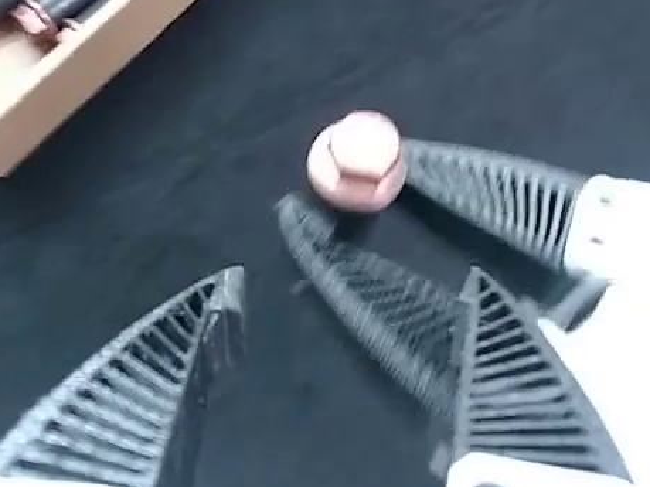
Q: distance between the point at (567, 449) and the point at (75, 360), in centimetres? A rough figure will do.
They're about 21 centimetres apart.
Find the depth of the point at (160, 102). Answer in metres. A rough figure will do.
It's 0.28 metres away.
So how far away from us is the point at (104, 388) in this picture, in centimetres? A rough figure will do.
It's 10 centimetres away.
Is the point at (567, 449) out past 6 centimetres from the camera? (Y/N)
Y
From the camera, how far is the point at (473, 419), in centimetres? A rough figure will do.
Maybe 9 centimetres.
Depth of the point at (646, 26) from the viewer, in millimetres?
About 311 millimetres from the camera.
